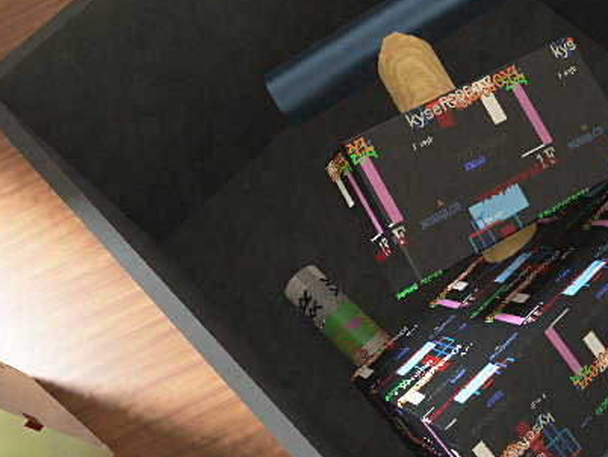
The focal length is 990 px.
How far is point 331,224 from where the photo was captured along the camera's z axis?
20.70 inches

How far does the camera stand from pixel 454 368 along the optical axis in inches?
12.86

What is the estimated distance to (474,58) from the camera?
54.2cm

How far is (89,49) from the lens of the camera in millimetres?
421

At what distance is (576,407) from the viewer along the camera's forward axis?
30.9cm

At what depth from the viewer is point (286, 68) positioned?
418 millimetres

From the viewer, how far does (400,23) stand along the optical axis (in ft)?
1.326

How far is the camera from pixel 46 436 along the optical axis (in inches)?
17.89
